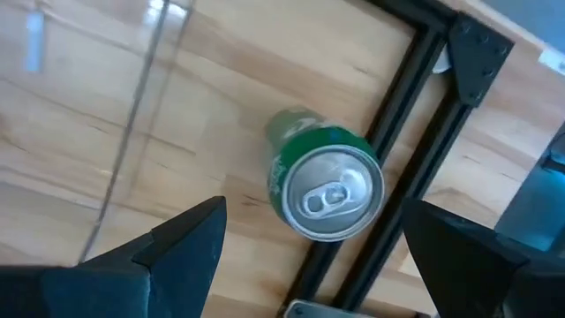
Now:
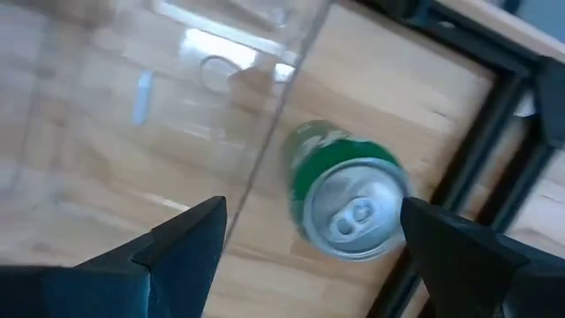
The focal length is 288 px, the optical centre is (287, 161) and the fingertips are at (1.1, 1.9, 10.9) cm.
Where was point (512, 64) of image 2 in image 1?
[429, 17]
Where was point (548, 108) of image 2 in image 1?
[460, 64]
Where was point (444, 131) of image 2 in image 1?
[367, 88]
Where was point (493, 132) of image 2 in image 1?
[412, 90]
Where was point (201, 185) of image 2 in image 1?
[104, 139]
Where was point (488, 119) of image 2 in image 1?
[407, 76]
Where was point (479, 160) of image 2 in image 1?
[399, 118]
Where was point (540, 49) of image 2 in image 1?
[454, 3]
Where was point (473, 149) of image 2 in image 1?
[393, 107]
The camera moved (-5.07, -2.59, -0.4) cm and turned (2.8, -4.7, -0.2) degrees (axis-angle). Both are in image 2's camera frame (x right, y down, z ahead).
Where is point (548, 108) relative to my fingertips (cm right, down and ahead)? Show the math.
Same point in image 1: (460, 64)
Lens distortion: small
Without the rotation = (460, 64) rotated by (-2.8, 4.7, 0.2) degrees = (491, 75)
Shift in x = 491 − 548 = -57 px
Pixels from centre = 491 − 287 = 204 px
Depth = (focal length × move right − pixels from centre × move ahead) ÷ shift = (288 × (-5.07) − 204 × (-0.4)) ÷ (-57) = (-1460.16 − (-81.6)) ÷ (-57) = -1378.56 ÷ (-57) = 24.2 cm
Right of the camera ≈ 22.3 cm
Down from the camera ≈ -4.5 cm
Offset = (right, down, depth) − fingertips = (22.3, -4.5, 24.2) − (1.1, 1.9, 10.9) = (21.2, -6.4, 13.3) cm
If I closed now, would that point be between the fingertips? no
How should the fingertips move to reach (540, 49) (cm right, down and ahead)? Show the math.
Same point in image 1: (454, 3)
Lens distortion: small
Without the rotation = (454, 3) rotated by (-2.8, 4.7, 0.2) degrees = (483, 14)
Shift in x = 483 − 540 = -57 px
Pixels from centre = 483 − 287 = 196 px
Depth = (focal length × move right − pixels from centre × move ahead) ÷ shift = (288 × (-5.07) − 196 × (-0.4)) ÷ (-57) = (-1460.16 − (-78.4)) ÷ (-57) = -1381.76 ÷ (-57) = 24.2 cm
Right of the camera ≈ 21.6 cm
Down from the camera ≈ -9.6 cm
Offset = (right, down, depth) − fingertips = (21.6, -9.6, 24.2) − (1.1, 1.9, 10.9) = (20.5, -11.5, 13.3) cm
If I closed now, would that point be between the fingertips? no
